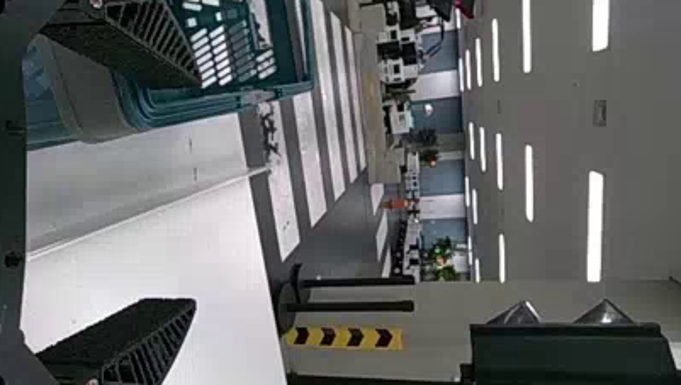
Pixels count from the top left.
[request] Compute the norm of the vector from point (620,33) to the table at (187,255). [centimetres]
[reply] 393.8 cm
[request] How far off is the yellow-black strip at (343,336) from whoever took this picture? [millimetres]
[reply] 2431 mm
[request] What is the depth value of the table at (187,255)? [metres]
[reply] 0.433 m
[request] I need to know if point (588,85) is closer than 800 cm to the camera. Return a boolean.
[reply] true
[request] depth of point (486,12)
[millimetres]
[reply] 8315 mm
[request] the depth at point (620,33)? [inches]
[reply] 122.0 in
